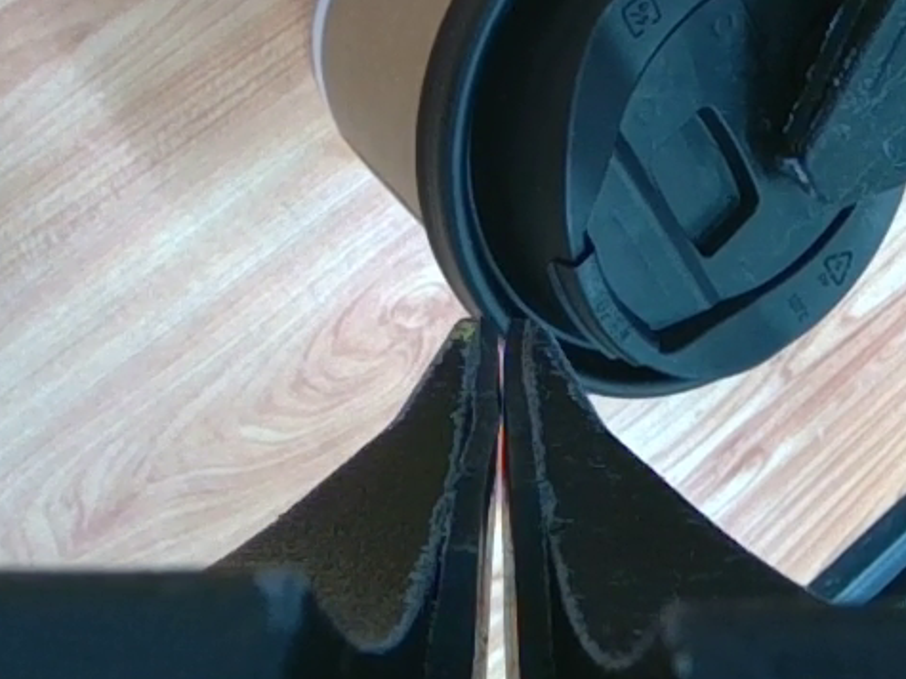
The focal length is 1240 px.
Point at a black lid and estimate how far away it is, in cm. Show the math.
Pixel: (620, 222)
Opposite edges: (418, 144), (791, 100)
Size in the image = sqrt((791 - 418)^2 + (144 - 100)^2) = 376 px
True size: about 5.7 cm
Distance = focal length * true size / size in the image = 1240 * 5.7 / 376 = 18.8 cm
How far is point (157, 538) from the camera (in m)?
0.271
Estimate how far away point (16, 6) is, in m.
0.227
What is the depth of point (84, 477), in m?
0.258
